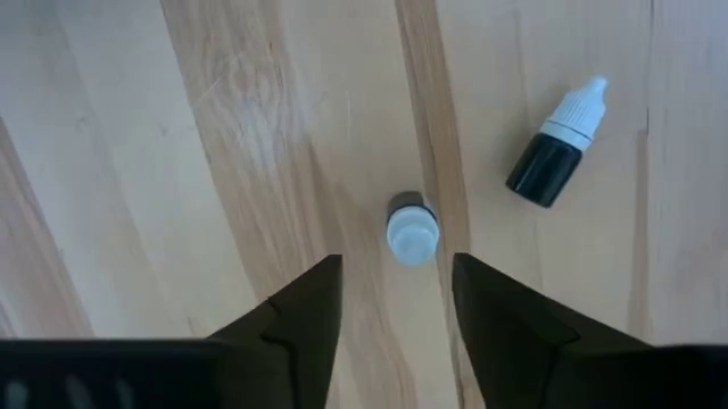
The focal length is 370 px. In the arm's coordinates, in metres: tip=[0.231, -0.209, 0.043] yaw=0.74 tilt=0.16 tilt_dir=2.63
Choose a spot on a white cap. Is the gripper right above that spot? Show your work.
White cap: pixel (413, 231)
Spot straight below the gripper: (399, 256)
Error right in the picture ≈ 0.005 m
Error up in the picture ≈ 0.009 m
Picture right, in the arm's axes = (cos(yaw), sin(yaw)) = (cos(0.74), sin(0.74)) = (0.738, 0.674)
Picture up, in the arm's axes = (-sin(yaw), cos(yaw)) = (-0.674, 0.738)
Move = error right × picture right + error up × picture up = 0.005 × (0.738, 0.674) + 0.009 × (-0.674, 0.738) = (-0.002, 0.010) m
Target = tip + move = (0.231, -0.209) + (-0.002, 0.010) = (0.229, -0.199) m
Length of the move = √((-0.002)² + 0.010²) = 0.010 m
Lined up (within 0.02 m)? 0.010 < 0.02, so yes
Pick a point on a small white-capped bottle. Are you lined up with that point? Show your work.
Small white-capped bottle: pixel (549, 159)
Spot straight below the gripper: (399, 256)
Error right in the picture ≈ 0.055 m
Error up in the picture ≈ 0.031 m
Picture right, in the arm's axes = (cos(yaw), sin(yaw)) = (cos(0.74), sin(0.74)) = (0.738, 0.674)
Picture up, in the arm's axes = (-sin(yaw), cos(yaw)) = (-0.674, 0.738)
Move = error right × picture right + error up × picture up = 0.055 × (0.738, 0.674) + 0.031 × (-0.674, 0.738) = (0.020, 0.060) m
Target = tip + move = (0.231, -0.209) + (0.020, 0.060) = (0.251, -0.149) m
Length of the move = √(0.020² + 0.060²) = 0.063 m
Lined up (within 0.02 m)? 0.063 ≥ 0.02, so no
